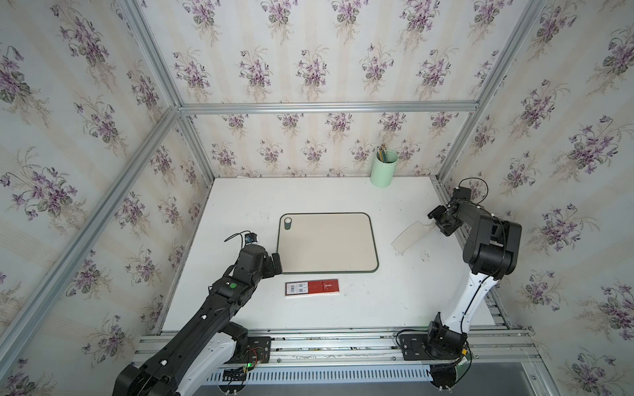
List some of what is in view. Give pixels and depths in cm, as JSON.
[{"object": "pencils in cup", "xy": [381, 154], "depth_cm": 111.0}, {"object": "green pencil cup", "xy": [382, 174], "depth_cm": 114.4}]
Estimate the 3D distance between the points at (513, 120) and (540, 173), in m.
0.21
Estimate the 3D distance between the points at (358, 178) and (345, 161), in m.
0.11
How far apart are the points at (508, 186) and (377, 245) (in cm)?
51.7
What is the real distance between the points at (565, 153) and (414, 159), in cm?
56.7
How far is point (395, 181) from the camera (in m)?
1.23
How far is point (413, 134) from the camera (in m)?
1.10
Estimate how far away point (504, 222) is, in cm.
58.5
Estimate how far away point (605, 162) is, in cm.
59.8
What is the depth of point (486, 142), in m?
0.97
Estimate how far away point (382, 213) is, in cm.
109.3
